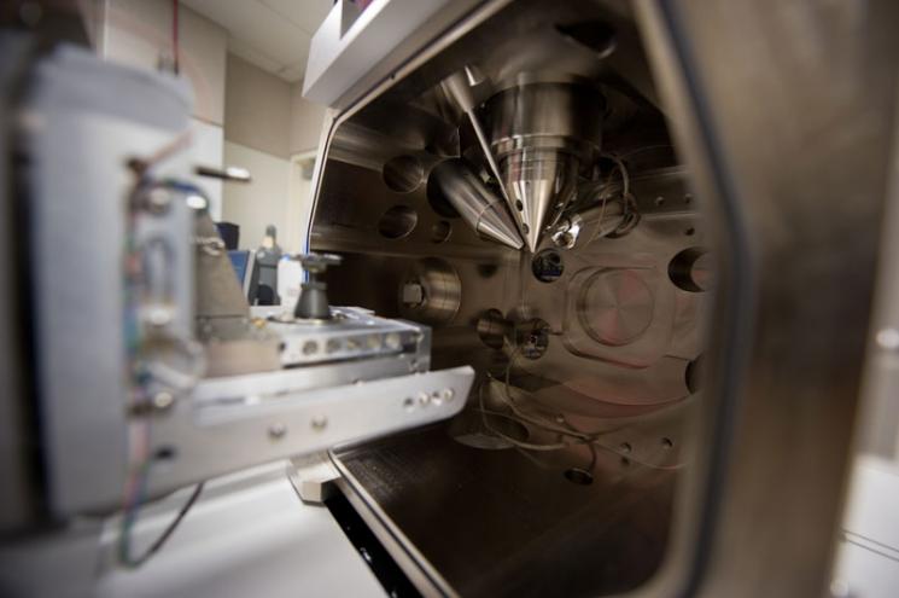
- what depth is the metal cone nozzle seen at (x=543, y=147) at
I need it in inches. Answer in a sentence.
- The metal cone nozzle seen at (x=543, y=147) has a depth from the camera of 15.0 inches.
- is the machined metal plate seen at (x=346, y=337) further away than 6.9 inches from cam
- yep
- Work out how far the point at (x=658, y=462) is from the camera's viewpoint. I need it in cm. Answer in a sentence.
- The point at (x=658, y=462) has a depth from the camera of 46.1 centimeters.
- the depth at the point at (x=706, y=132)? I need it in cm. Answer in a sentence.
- The point at (x=706, y=132) appears at a camera distance of 18.9 centimeters.
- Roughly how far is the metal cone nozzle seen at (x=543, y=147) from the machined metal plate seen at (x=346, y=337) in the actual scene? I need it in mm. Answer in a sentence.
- The distance separating the metal cone nozzle seen at (x=543, y=147) and the machined metal plate seen at (x=346, y=337) is roughly 259 millimeters.
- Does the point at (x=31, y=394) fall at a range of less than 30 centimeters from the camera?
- yep
